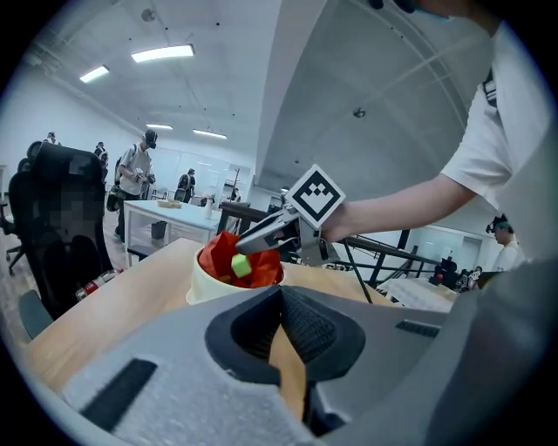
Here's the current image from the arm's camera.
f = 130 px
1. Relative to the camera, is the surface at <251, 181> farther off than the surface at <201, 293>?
Yes
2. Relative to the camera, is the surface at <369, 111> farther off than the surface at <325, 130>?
No
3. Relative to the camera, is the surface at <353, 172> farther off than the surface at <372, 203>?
Yes
